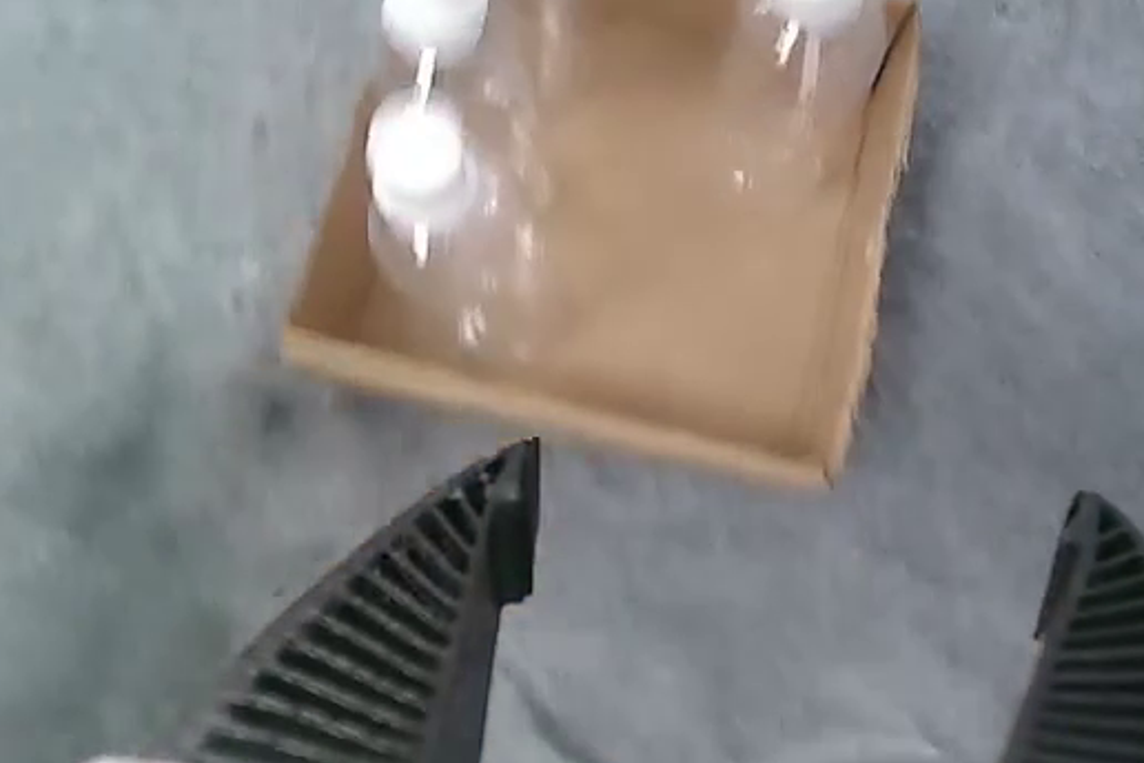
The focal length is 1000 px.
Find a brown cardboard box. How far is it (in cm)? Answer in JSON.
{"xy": [715, 347], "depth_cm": 32.8}
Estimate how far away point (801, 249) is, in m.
0.34
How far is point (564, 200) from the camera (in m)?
0.34
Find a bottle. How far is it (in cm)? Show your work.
Location: (768, 123)
Opposite edges: (741, 7), (885, 42)
Size in pixels = sqrt((885 - 741)**2 + (42 - 7)**2) = 148 px
Actual size ~ 4.8 cm
Depth = focal length * actual size / size in pixels = 1000 * 4.8 / 148 = 32.4 cm
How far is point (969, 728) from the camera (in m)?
0.29
